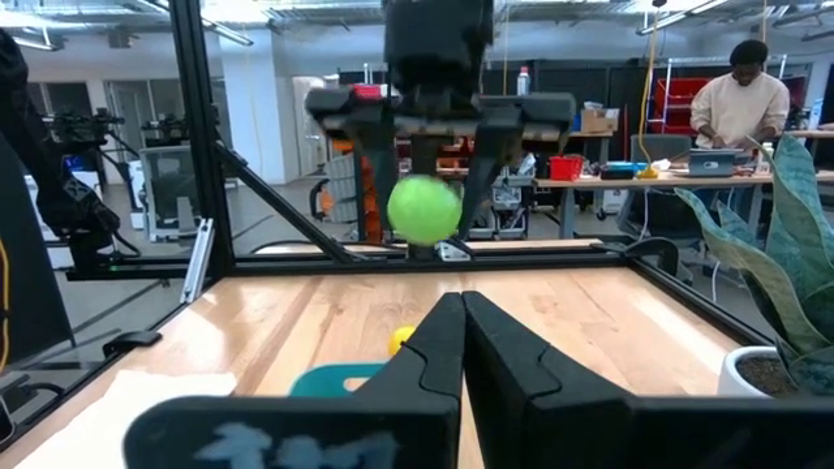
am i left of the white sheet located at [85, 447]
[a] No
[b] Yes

a

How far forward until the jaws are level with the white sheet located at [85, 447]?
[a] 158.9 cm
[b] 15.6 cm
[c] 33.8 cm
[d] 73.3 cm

b

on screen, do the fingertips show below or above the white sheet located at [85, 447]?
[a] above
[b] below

a

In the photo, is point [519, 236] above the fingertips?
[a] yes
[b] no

a

